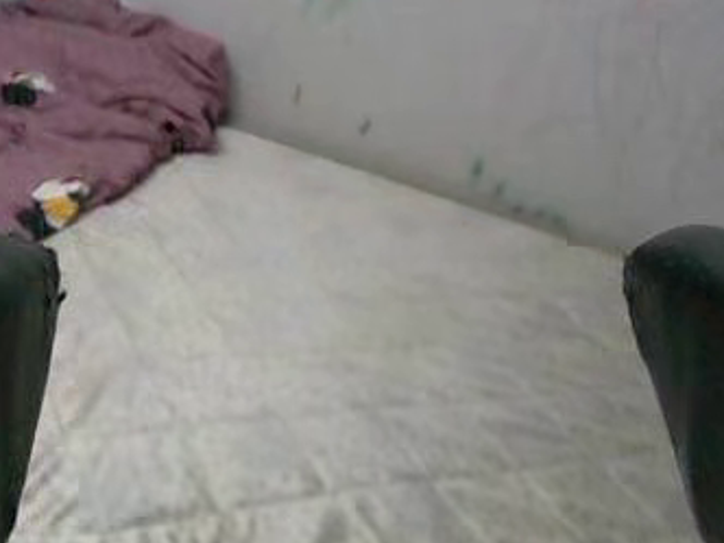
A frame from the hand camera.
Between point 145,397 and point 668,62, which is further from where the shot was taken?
It would be point 668,62.
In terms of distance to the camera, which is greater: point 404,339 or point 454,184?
Point 454,184 is the farther one.
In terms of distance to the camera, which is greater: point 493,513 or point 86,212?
point 86,212
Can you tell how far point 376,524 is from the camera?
The camera is 68.4 cm from point 376,524.
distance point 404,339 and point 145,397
I get 29.6 cm.
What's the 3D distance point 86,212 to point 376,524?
Around 51.6 cm.
